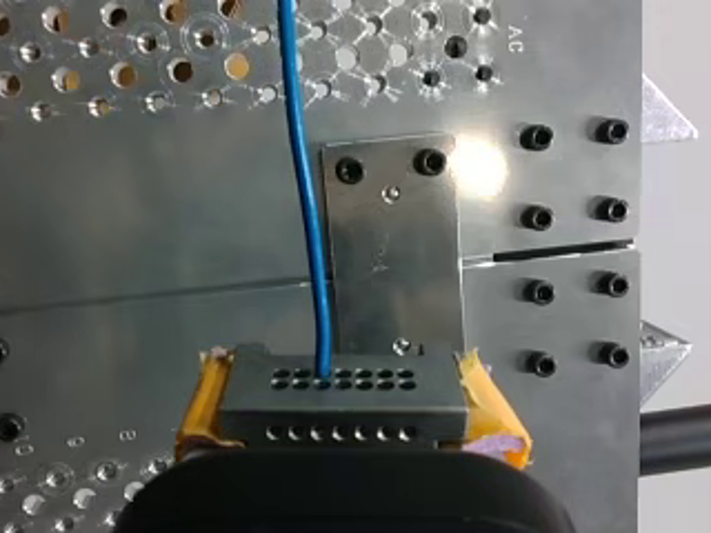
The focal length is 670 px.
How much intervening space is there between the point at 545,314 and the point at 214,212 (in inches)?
5.41

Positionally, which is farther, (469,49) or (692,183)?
(692,183)

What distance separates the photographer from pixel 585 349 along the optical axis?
278 mm

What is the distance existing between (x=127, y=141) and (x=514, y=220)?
0.149 meters

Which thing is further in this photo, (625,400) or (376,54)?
(625,400)

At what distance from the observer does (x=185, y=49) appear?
0.779 ft

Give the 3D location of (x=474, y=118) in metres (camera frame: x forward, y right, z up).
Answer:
(0.255, 0.045, 0.055)

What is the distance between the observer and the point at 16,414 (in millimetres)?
253

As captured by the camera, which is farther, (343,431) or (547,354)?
(547,354)

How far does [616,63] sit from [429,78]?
7.1cm

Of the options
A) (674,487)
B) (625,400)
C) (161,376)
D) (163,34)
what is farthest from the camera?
(674,487)

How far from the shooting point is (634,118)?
0.263 meters

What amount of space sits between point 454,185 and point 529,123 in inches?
1.50

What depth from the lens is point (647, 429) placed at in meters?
0.327

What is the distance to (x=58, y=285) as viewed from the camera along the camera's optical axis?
0.807ft

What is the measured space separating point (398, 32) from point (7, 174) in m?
0.150

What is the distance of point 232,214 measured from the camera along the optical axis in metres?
0.250

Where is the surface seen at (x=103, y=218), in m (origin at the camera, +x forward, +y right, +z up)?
(0.244, -0.093, 0.018)

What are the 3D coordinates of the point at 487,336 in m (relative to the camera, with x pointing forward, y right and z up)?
(0.272, 0.053, -0.028)

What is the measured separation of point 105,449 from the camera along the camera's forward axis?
0.852ft

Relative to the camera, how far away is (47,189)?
0.786 feet

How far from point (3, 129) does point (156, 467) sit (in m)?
0.140

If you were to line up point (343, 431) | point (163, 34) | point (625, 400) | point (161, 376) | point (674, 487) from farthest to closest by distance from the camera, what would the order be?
point (674, 487), point (625, 400), point (161, 376), point (163, 34), point (343, 431)
